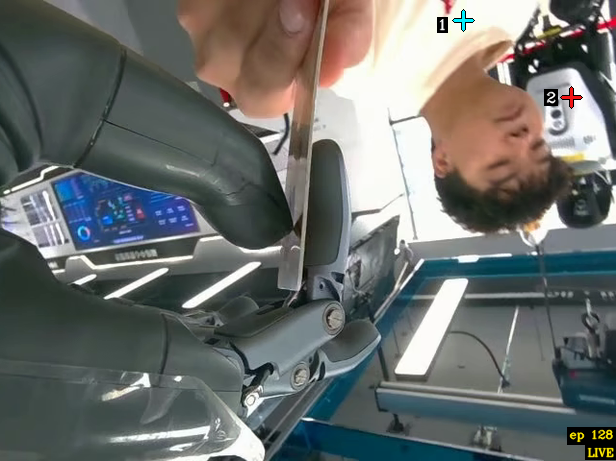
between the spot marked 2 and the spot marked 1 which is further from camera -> the spot marked 2
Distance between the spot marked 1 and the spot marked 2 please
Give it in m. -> around 1.0 metres
